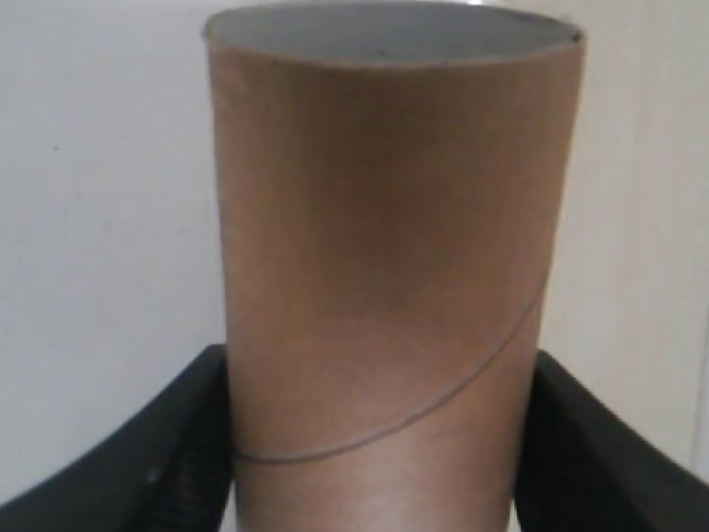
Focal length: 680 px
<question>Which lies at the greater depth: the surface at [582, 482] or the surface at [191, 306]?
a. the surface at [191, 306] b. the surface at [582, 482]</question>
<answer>a</answer>
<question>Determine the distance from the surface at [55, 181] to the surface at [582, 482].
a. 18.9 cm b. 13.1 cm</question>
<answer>b</answer>
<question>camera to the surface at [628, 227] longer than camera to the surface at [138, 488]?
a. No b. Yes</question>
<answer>b</answer>
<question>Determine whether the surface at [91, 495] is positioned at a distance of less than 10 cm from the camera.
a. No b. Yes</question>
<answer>b</answer>
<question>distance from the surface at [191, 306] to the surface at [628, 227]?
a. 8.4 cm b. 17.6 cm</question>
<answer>b</answer>
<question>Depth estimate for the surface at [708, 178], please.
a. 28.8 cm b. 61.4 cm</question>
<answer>a</answer>
